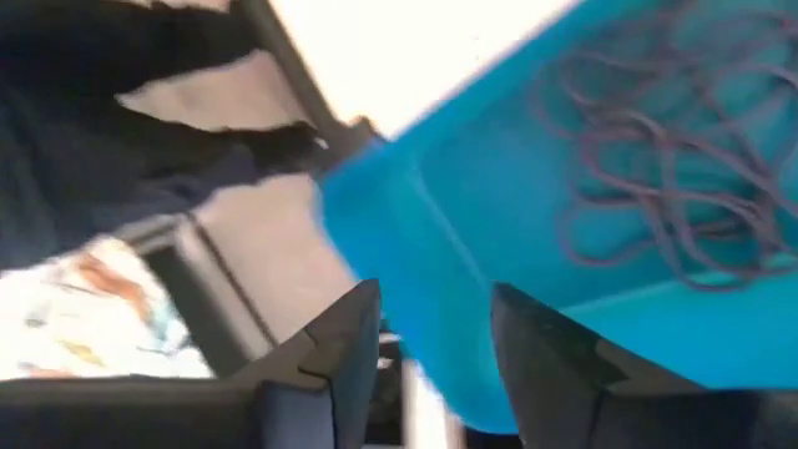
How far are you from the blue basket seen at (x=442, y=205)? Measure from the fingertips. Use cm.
10.5
